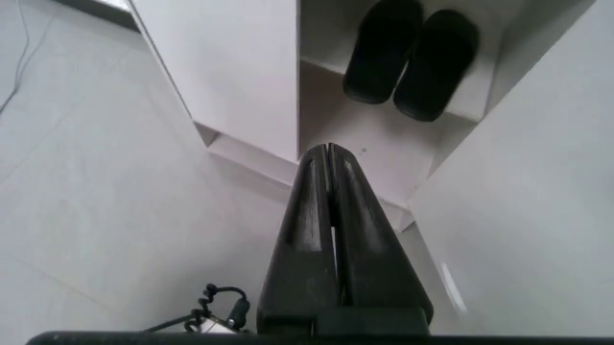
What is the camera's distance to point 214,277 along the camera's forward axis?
0.71m

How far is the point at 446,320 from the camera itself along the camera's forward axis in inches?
24.84
